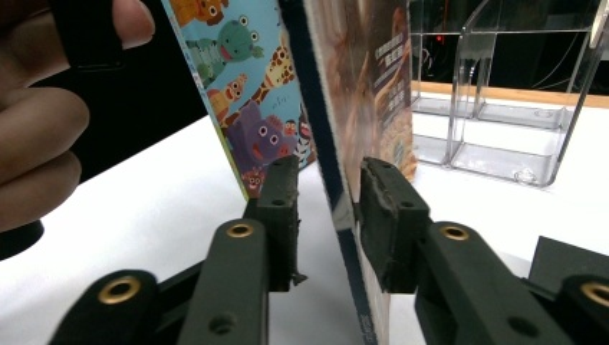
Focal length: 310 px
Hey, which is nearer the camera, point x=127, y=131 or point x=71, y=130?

Point x=71, y=130

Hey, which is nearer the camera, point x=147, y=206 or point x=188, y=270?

Point x=188, y=270

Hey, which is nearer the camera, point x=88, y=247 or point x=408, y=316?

Point x=408, y=316

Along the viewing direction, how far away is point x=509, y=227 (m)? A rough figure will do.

0.22 m

